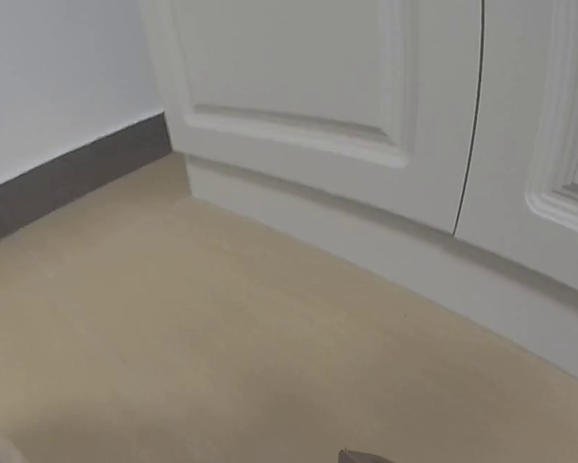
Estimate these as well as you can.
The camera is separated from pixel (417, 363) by 12.6 in.
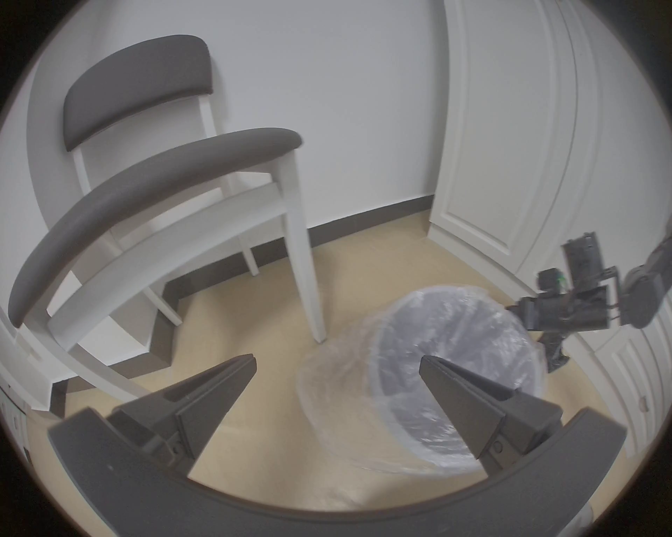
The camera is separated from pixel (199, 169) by 4.2 in.
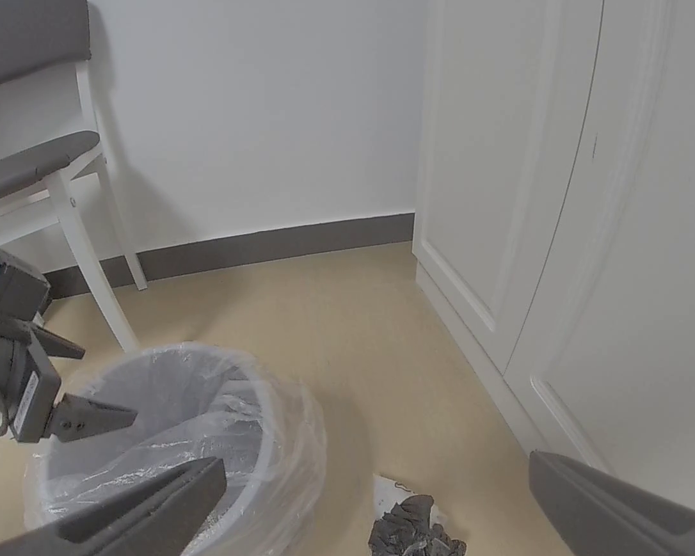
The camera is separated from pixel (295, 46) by 26.2 in.
